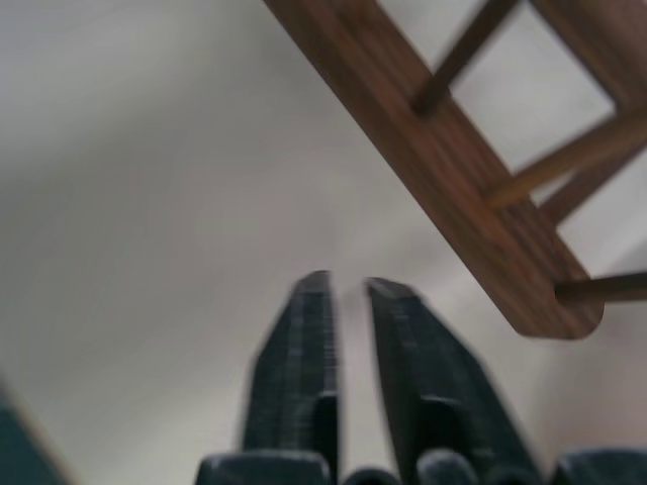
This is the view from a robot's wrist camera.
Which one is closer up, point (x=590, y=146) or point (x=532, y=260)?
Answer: Point (x=590, y=146)
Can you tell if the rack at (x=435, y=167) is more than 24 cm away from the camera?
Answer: No
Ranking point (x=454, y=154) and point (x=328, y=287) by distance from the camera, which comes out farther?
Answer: Point (x=454, y=154)
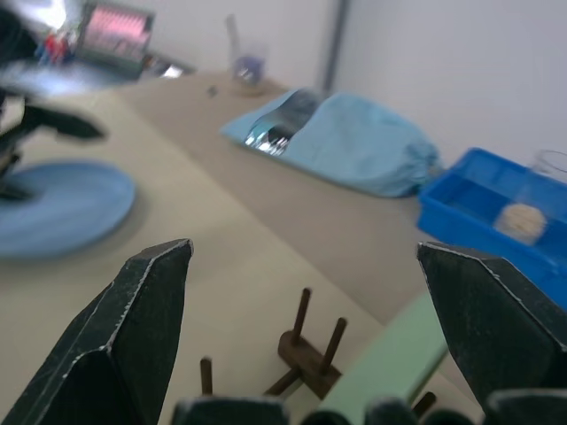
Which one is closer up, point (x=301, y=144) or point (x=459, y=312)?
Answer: Point (x=459, y=312)
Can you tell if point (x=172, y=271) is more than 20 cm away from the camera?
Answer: No
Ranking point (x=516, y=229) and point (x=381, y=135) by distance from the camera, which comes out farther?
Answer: Point (x=381, y=135)
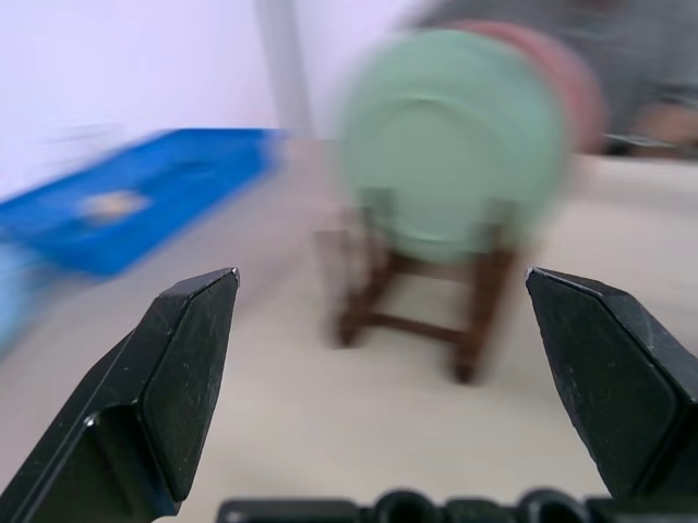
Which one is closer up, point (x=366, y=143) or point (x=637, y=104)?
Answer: Point (x=366, y=143)
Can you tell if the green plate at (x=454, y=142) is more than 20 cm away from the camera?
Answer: Yes
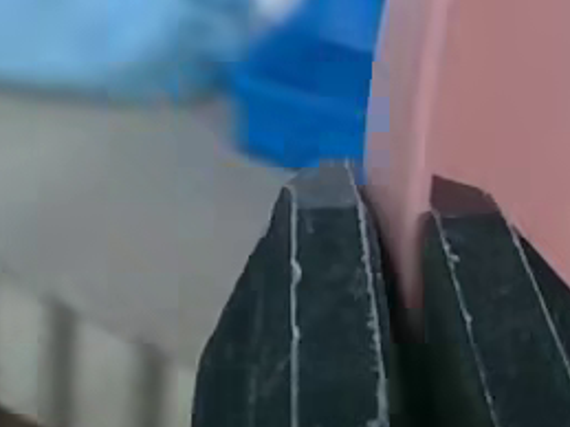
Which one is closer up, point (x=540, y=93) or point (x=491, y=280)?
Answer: Point (x=491, y=280)
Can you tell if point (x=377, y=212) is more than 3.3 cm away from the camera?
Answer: Yes
